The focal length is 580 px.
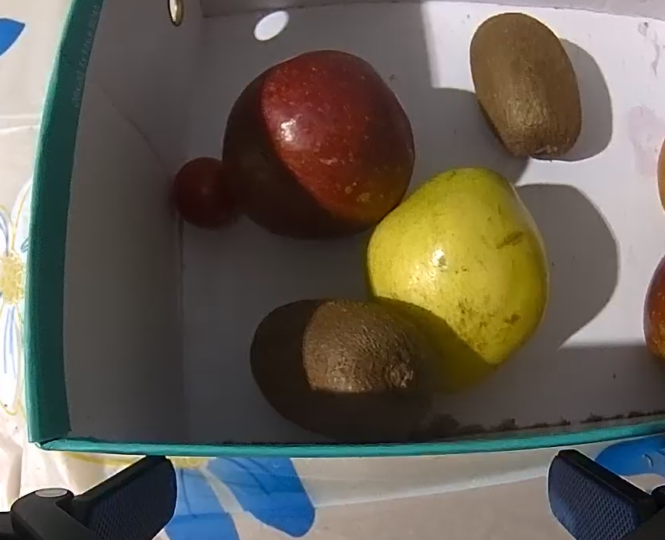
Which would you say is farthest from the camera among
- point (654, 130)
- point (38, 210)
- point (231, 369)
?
point (654, 130)

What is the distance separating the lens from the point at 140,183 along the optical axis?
185mm

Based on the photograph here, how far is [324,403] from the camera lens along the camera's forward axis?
0.154 metres

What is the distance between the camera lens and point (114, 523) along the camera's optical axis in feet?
0.334

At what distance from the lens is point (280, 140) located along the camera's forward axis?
0.173 meters

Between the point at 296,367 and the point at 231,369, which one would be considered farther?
the point at 231,369

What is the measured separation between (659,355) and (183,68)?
0.721ft

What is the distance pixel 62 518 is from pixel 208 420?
126 mm

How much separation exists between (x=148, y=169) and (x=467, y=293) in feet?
0.372

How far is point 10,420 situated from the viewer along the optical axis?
212mm

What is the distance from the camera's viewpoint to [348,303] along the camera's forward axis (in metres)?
0.165

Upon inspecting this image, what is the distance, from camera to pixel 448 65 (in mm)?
251

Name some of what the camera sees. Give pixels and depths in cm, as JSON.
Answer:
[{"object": "teal-rimmed box", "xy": [45, 235], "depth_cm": 12.1}, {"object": "small tomato", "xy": [201, 193], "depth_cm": 21.1}, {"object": "red apple", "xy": [324, 146], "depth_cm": 17.1}, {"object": "kiwi", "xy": [347, 361], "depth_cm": 15.1}, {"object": "yellow pear", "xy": [455, 262], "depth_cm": 16.4}]

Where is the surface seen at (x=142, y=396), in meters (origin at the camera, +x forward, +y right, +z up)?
(0.168, -0.058, -0.037)

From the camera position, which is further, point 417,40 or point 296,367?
point 417,40

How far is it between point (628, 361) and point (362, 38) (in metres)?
0.183

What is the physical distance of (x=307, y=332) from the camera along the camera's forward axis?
0.523 feet

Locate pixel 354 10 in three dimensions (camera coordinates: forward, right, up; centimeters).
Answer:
(26.2, 1.0, 12.5)
